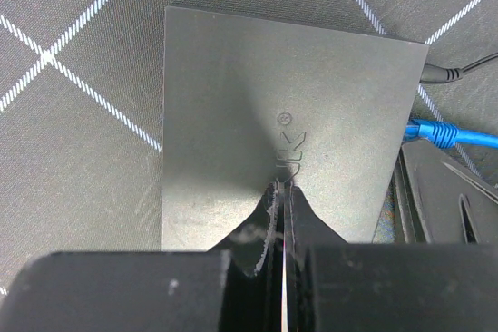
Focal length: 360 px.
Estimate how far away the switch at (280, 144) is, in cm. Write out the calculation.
Actual span: about 9.9 cm
Endpoints: (163, 127), (394, 161)
Span in pixels = sqrt((394 - 163)^2 + (161 - 127)^2) = 233 px
Depth = focal length * actual span / span in pixels = 360 * 9.9 / 233 = 15.3 cm
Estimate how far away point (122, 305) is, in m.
0.030
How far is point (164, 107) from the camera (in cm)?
13.8
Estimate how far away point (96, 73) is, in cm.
14.2
